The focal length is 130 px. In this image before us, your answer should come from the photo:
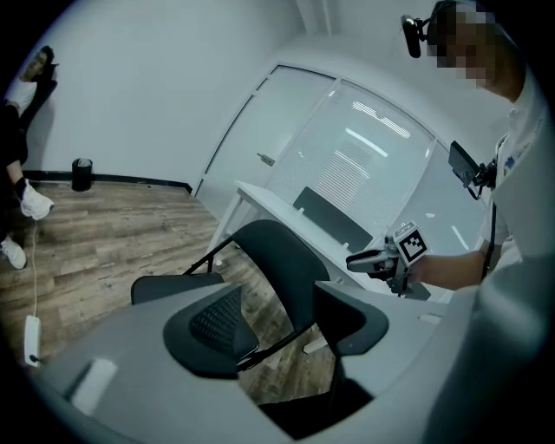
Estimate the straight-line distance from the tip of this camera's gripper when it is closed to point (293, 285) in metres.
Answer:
0.328

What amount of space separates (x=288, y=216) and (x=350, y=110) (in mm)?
1336

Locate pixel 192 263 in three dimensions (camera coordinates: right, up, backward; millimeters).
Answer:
(-687, -360, -946)

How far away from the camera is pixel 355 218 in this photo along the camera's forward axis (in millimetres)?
1106

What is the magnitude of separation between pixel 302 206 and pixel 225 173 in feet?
3.603

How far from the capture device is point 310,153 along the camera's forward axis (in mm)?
1205

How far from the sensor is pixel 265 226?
519 mm

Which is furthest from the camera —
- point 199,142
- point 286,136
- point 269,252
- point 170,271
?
point 199,142

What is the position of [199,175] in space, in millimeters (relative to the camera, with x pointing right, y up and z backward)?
(-1121, 653, -1713)

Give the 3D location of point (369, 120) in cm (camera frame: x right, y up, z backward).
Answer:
(94.9, 100.3, -96.3)

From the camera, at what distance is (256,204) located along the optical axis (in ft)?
2.588

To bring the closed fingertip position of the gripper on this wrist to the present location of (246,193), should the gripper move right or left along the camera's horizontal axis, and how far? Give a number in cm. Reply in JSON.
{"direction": "left", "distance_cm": 19.2}

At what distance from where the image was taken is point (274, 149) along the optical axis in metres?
1.337

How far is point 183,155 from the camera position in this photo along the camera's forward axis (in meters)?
1.410

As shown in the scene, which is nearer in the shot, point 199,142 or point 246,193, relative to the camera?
point 246,193

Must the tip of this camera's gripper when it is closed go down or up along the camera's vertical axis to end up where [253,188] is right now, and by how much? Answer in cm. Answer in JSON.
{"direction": "up", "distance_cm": 28.3}

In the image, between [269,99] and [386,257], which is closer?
[386,257]

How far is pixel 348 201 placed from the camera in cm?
111.9

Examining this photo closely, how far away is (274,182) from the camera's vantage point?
53.38 inches

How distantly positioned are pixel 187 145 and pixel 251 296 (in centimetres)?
190.0

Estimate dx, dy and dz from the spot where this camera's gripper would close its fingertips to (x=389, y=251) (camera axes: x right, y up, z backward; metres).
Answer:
(0.255, -0.021, -0.132)

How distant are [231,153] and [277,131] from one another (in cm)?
63.9

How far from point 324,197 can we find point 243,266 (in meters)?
1.076

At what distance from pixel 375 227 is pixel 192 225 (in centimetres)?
185.9

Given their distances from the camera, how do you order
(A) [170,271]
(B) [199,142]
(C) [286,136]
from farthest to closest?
(B) [199,142]
(C) [286,136]
(A) [170,271]

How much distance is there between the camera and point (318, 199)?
3.885 ft
